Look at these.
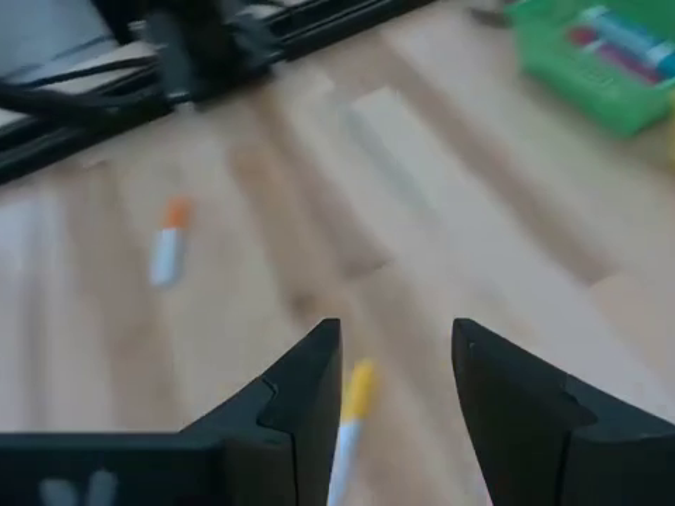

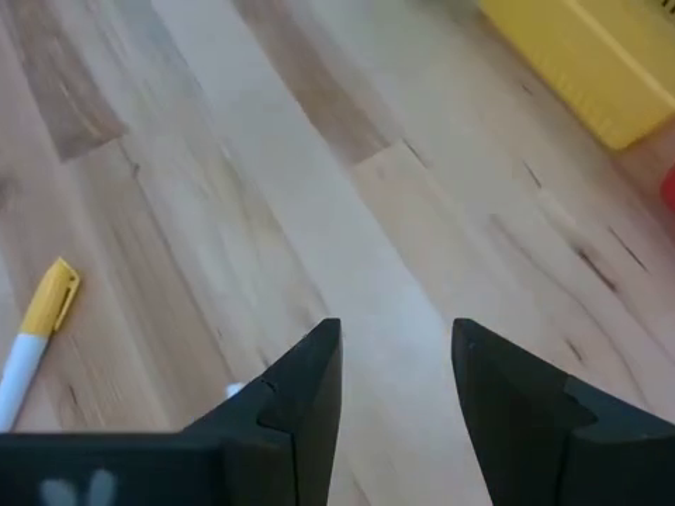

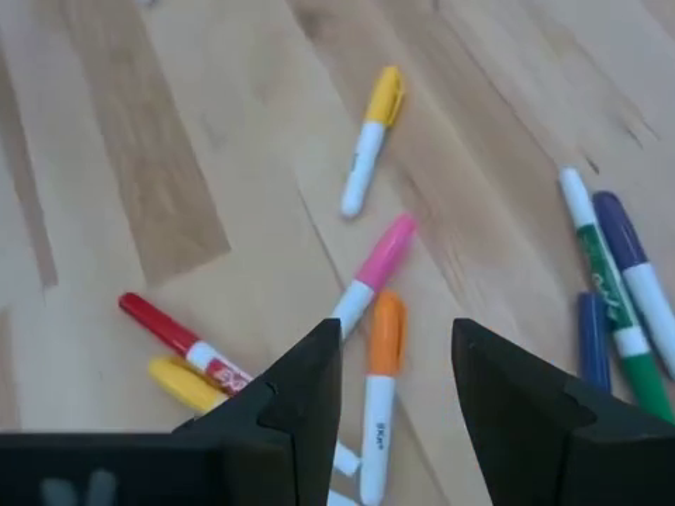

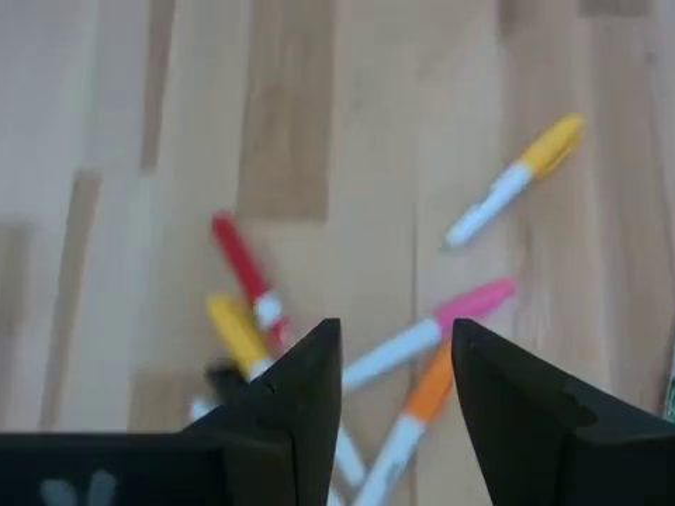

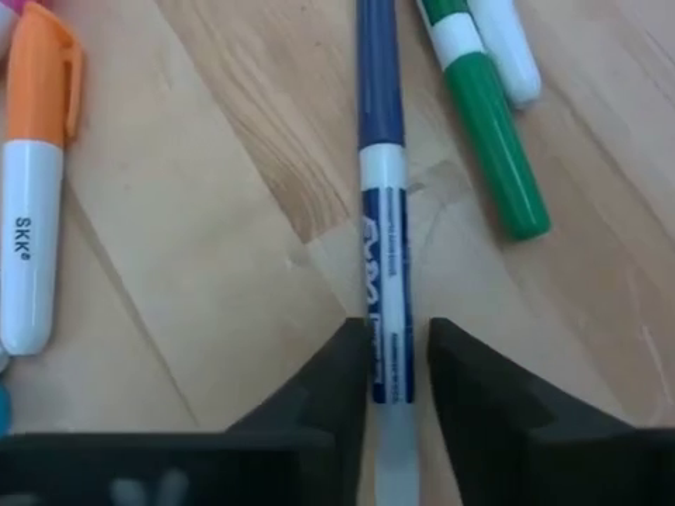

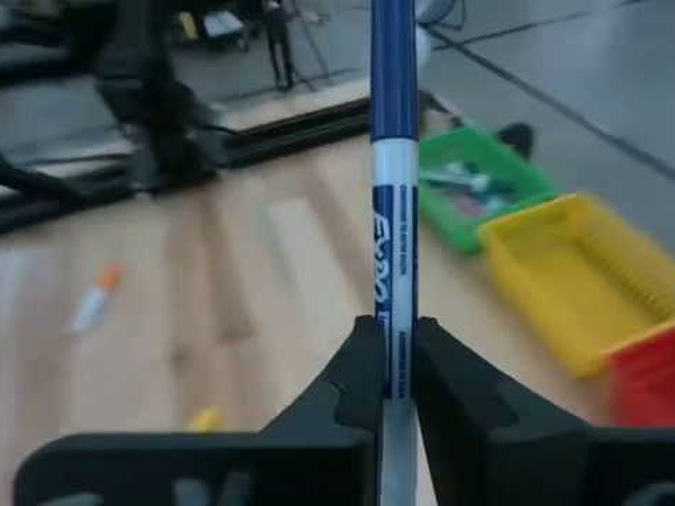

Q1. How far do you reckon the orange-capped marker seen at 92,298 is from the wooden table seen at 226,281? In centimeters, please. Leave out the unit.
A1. 13.4

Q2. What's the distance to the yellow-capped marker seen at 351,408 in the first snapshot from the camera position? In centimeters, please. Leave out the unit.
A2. 27.0

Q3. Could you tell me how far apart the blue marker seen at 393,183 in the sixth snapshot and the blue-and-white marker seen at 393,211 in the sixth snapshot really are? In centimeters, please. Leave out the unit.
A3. 0.6

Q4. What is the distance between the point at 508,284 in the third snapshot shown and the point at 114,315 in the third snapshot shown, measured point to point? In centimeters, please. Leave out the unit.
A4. 19.3

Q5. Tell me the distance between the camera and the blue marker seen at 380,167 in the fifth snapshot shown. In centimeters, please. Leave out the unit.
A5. 10.0

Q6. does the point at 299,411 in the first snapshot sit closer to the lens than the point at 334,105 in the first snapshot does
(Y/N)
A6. Y.

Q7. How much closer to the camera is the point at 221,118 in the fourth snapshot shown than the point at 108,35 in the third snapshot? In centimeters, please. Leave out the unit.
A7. 5.5

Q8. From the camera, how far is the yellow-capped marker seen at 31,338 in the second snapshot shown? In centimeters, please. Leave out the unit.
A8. 21.1

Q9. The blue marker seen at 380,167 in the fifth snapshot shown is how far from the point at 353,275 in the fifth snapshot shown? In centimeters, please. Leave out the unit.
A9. 2.5

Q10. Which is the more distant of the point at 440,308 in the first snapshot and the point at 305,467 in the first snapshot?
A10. point at 440,308 in the first snapshot

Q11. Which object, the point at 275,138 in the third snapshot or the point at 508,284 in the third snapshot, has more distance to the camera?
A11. point at 275,138 in the third snapshot

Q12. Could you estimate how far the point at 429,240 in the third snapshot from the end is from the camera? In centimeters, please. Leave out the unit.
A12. 22.0

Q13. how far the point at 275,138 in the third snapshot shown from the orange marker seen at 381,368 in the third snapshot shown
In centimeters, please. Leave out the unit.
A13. 13.8

